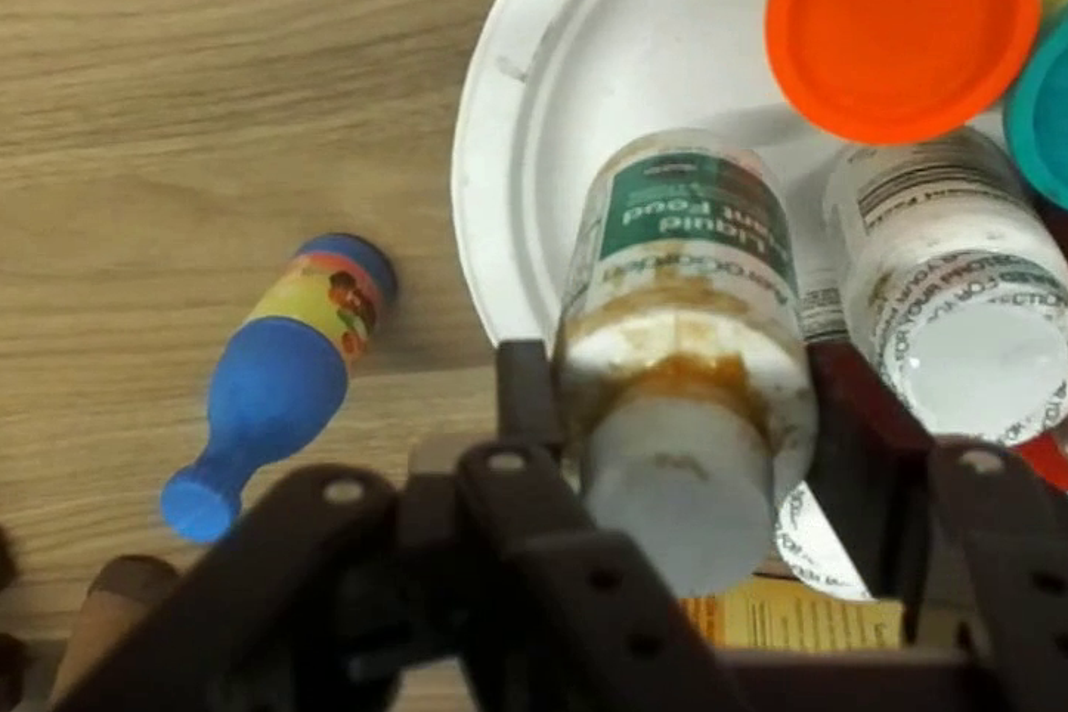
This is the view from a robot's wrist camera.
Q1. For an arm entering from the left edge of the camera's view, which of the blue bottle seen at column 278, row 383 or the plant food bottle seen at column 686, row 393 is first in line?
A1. the blue bottle

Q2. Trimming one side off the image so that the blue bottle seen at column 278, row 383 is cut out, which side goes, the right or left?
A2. left

